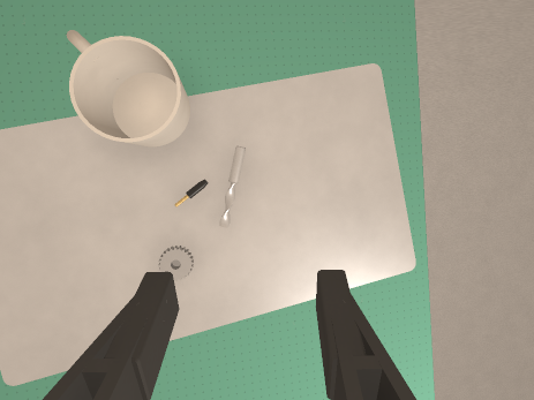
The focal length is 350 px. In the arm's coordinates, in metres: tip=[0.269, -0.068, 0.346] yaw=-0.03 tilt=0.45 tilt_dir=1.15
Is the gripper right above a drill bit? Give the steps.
Drill bit: pixel (233, 180)
Going straight down, the gripper lands at: (223, 192)
Error right in the picture ~ 0.011 m
Error up in the picture ~ 0.014 m
Picture right, in the arm's axes = (cos(yaw), sin(yaw)) = (cos(-0.03), sin(-0.03)) = (1.000, -0.030)
Picture up, in the arm's axes = (-sin(yaw), cos(yaw)) = (0.030, 1.000)
Move = error right * picture right + error up * picture up = 0.011 * (1.000, -0.030) + 0.014 * (0.030, 1.000) = (0.011, 0.014) m
New position = tip + move = (0.269, -0.068) + (0.011, 0.014) = (0.280, -0.054) m
Length of the move = sqrt(0.011**2 + 0.014**2) = 0.018 m
Lined up (within 0.02 m)? 0.018 < 0.02, so yes
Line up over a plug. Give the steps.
Plug: pixel (193, 191)
Going straight down, the gripper lands at: (223, 192)
Error right in the picture ~ -0.034 m
Error up in the picture ~ 0.003 m
Picture right, in the arm's axes = (cos(yaw), sin(yaw)) = (cos(-0.03), sin(-0.03)) = (1.000, -0.030)
Picture up, in the arm's axes = (-sin(yaw), cos(yaw)) = (0.030, 1.000)
Move = error right * picture right + error up * picture up = -0.034 * (1.000, -0.030) + 0.003 * (0.030, 1.000) = (-0.034, 0.004) m
New position = tip + move = (0.269, -0.068) + (-0.034, 0.004) = (0.235, -0.064) m
Length of the move = sqrt((-0.034)**2 + 0.004**2) = 0.034 m
Already lined up (within 0.02 m)? 0.034 >= 0.02, so no
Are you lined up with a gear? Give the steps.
Gear: pixel (179, 256)
Going straight down, the gripper lands at: (223, 192)
Error right in the picture ~ -0.051 m
Error up in the picture ~ -0.069 m
Picture right, in the arm's axes = (cos(yaw), sin(yaw)) = (cos(-0.03), sin(-0.03)) = (1.000, -0.030)
Picture up, in the arm's axes = (-sin(yaw), cos(yaw)) = (0.030, 1.000)
Move = error right * picture right + error up * picture up = -0.051 * (1.000, -0.030) + (-0.069) * (0.030, 1.000) = (-0.053, -0.067) m
New position = tip + move = (0.269, -0.068) + (-0.053, -0.067) = (0.216, -0.135) m
Length of the move = sqrt((-0.053)**2 + (-0.067)**2) = 0.085 m
Lined up (within 0.02 m)? 0.085 >= 0.02, so no
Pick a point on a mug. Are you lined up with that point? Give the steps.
Mug: pixel (128, 91)
Going straight down, the gripper lands at: (223, 192)
Error right in the picture ~ -0.098 m
Error up in the picture ~ 0.113 m
Picture right, in the arm's axes = (cos(yaw), sin(yaw)) = (cos(-0.03), sin(-0.03)) = (1.000, -0.030)
Picture up, in the arm's axes = (-sin(yaw), cos(yaw)) = (0.030, 1.000)
Move = error right * picture right + error up * picture up = -0.098 * (1.000, -0.030) + 0.113 * (0.030, 1.000) = (-0.095, 0.116) m
New position = tip + move = (0.269, -0.068) + (-0.095, 0.116) = (0.174, 0.048) m
Length of the move = sqrt((-0.095)**2 + 0.116**2) = 0.150 m
Lined up (within 0.02 m)? 0.150 >= 0.02, so no
